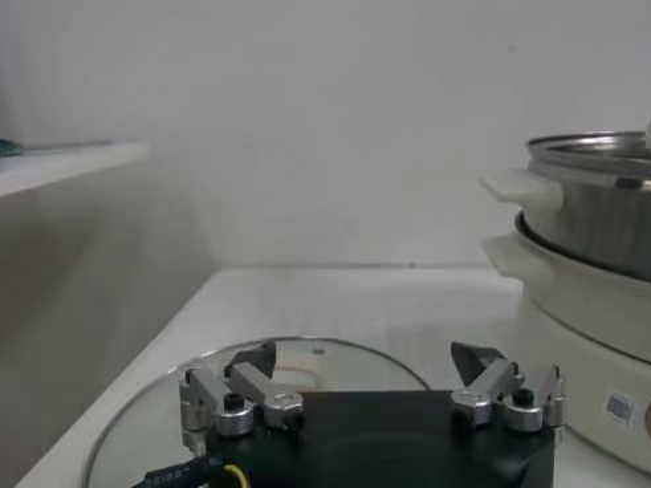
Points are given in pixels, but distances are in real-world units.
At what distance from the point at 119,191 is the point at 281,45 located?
35.0cm

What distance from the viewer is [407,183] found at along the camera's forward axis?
2.187 feet

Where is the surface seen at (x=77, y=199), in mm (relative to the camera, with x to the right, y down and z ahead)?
(-410, -73, 733)

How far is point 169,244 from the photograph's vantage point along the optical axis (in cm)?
74.2

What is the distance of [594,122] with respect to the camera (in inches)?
23.98

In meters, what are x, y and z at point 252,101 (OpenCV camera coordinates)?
(-0.108, -0.211, 0.653)

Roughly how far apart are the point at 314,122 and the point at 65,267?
50.8 centimetres

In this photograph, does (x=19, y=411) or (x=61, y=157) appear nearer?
(x=61, y=157)

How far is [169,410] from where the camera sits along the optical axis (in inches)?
15.59

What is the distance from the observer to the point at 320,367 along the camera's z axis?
1.097 feet

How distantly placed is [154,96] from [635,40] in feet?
2.25

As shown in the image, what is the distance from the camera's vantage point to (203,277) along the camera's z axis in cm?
75.6

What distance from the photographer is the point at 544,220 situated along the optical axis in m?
0.33

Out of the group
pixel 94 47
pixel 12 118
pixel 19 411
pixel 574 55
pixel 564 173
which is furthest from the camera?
pixel 19 411

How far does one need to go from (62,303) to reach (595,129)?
3.043 feet

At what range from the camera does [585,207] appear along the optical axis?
282 millimetres

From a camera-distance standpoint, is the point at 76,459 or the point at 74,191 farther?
the point at 74,191
